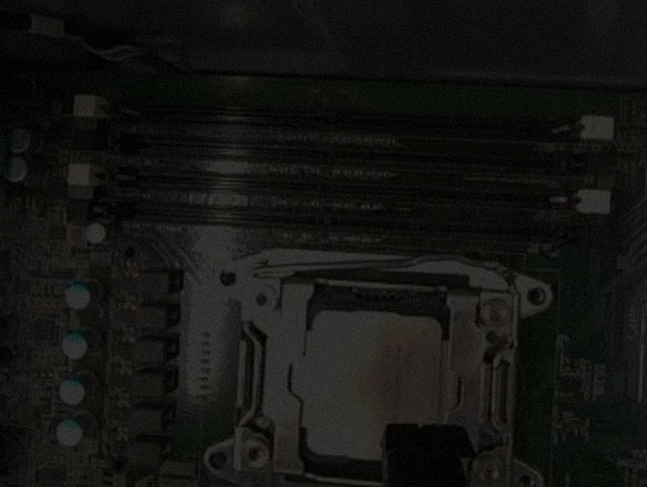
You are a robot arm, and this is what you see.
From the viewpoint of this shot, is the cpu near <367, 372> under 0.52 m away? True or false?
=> True
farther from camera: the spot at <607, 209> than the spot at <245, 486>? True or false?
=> False
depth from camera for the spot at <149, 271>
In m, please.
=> Approximately 0.233 m
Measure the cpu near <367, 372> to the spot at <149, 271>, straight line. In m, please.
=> Approximately 0.074 m
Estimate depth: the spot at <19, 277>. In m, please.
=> Approximately 0.246 m
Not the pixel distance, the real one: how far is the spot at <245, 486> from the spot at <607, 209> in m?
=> Approximately 0.138 m
